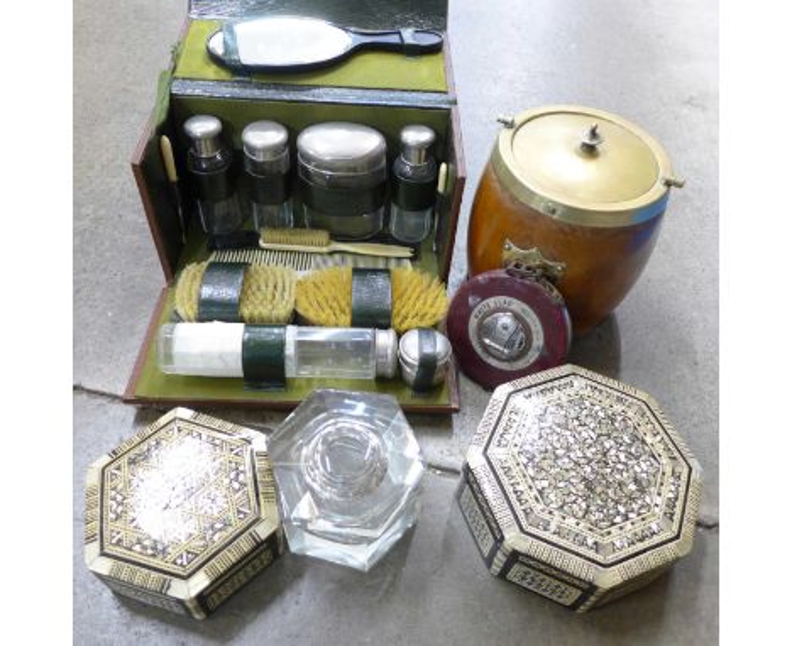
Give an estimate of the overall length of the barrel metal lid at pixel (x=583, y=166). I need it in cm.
14.1
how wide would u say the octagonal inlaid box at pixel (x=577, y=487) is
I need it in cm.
16.3
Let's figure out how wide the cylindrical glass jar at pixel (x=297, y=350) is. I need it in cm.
3.9
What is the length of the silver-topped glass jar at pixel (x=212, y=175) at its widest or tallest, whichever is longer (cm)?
9.7
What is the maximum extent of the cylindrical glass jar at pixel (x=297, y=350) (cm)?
18.3
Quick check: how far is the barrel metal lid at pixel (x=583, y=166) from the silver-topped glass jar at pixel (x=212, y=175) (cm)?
29.7
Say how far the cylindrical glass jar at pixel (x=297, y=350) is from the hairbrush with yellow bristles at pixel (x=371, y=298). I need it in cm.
7.1
